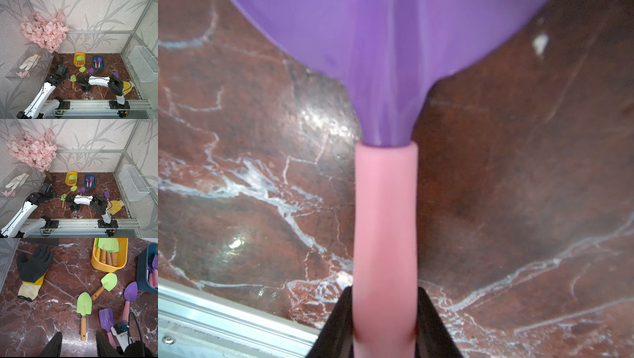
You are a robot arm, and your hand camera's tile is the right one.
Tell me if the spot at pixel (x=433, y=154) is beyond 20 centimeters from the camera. no
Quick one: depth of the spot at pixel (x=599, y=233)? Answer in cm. Roughly 7.9 centimeters.
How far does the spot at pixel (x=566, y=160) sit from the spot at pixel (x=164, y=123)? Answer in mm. I'd say 137 millimeters.
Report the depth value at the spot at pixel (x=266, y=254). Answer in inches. 3.9 inches or so.
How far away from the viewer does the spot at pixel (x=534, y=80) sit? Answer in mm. 55 millimeters, roughly.
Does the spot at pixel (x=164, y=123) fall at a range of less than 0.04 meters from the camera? no
